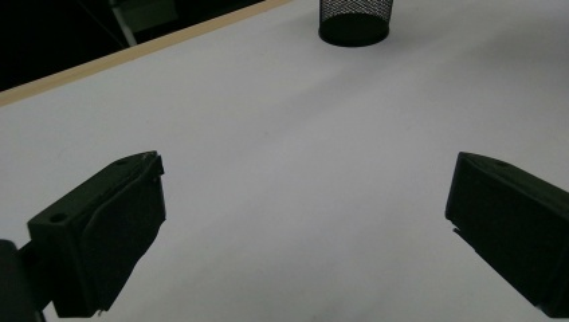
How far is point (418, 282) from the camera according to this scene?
0.148 metres

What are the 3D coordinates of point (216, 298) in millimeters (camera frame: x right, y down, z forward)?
(-35, 71, 150)

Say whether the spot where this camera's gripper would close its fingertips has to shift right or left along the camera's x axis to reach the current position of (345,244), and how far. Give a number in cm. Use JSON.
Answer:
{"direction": "right", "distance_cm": 2.5}

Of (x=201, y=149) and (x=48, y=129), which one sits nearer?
(x=201, y=149)

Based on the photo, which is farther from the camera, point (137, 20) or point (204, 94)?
point (137, 20)

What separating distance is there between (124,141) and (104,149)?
17mm

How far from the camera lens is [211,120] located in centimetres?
25.7

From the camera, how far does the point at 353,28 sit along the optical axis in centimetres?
33.4

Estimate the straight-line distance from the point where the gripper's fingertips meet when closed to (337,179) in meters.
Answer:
0.092

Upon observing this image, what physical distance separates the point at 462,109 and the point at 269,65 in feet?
0.627

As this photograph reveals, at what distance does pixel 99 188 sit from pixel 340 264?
4.94 inches

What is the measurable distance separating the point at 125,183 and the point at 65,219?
0.016 m

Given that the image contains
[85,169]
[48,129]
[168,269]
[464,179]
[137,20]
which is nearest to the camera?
[464,179]

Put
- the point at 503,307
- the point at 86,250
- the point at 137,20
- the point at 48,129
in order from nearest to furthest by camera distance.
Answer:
the point at 86,250 < the point at 503,307 < the point at 48,129 < the point at 137,20

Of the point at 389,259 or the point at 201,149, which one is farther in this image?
the point at 201,149

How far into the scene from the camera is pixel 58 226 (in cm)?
5.6

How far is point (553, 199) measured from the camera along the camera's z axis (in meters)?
0.065

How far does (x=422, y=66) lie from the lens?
28.8cm

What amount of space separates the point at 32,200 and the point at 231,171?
144 mm

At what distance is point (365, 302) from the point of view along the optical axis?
0.470 ft

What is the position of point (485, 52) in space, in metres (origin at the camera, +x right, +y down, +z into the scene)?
(0.205, -0.111, 0.296)

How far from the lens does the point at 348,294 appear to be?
14.7 centimetres

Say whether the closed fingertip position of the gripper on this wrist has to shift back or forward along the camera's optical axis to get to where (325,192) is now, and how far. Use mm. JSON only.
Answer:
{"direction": "forward", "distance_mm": 80}

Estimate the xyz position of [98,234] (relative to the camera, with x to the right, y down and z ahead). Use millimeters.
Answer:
(-41, 16, 63)

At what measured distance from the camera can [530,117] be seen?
0.737 ft

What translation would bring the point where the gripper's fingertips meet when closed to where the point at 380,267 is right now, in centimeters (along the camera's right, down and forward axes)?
(4.1, 5.5, 4.3)

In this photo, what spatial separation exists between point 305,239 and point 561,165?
0.580 feet
